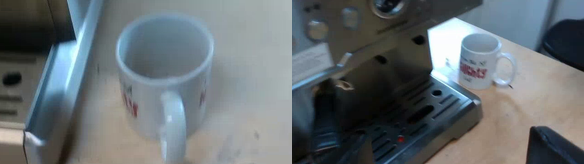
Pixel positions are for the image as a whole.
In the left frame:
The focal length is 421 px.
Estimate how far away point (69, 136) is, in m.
0.427
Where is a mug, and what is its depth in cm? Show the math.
Location: (166, 70)
Edge pixels: (152, 138), (170, 13)
Size in pixels = sqrt((170 - 152)**2 + (138 - 13)**2) = 126 px
Actual size ~ 11.5 cm
Depth = focal length * actual size / size in pixels = 421 * 11.5 / 126 = 38.4 cm
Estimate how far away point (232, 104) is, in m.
0.427
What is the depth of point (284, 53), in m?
0.454
